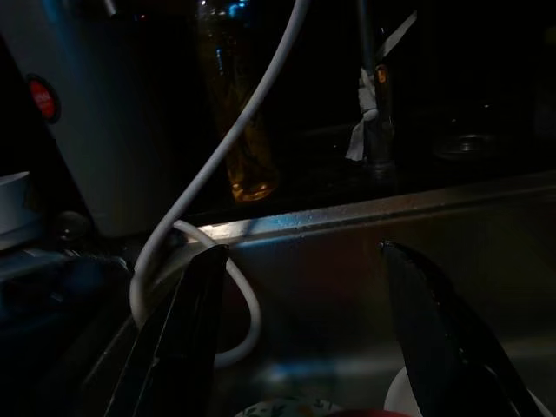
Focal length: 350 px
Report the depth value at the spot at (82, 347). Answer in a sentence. The spot at (82, 347) appears at a camera distance of 10.2 in.
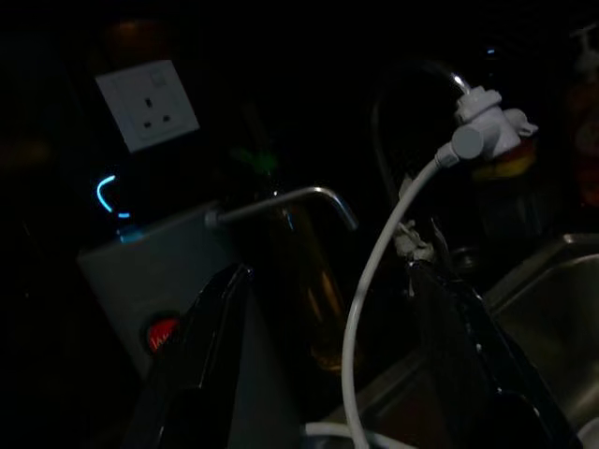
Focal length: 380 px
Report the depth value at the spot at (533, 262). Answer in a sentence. The spot at (533, 262) appears at a camera distance of 21.8 in.
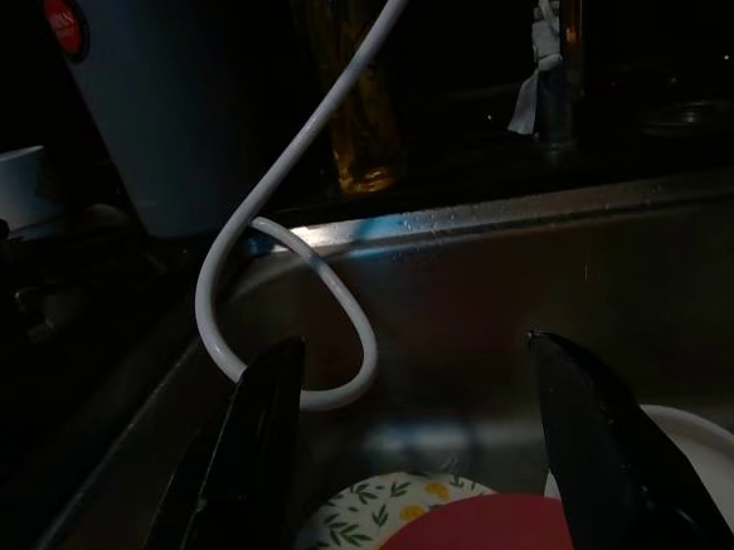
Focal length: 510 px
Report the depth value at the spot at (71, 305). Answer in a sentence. The spot at (71, 305) appears at a camera distance of 12.5 in.
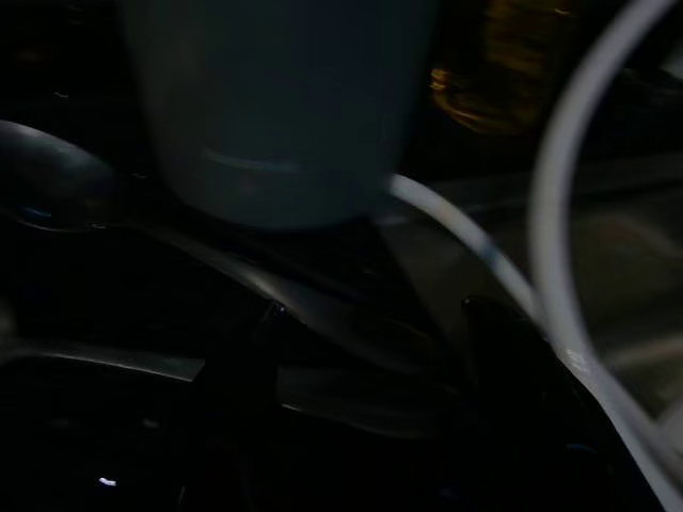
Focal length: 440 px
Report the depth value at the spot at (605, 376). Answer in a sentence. The spot at (605, 376) appears at a camera distance of 5.0 in.
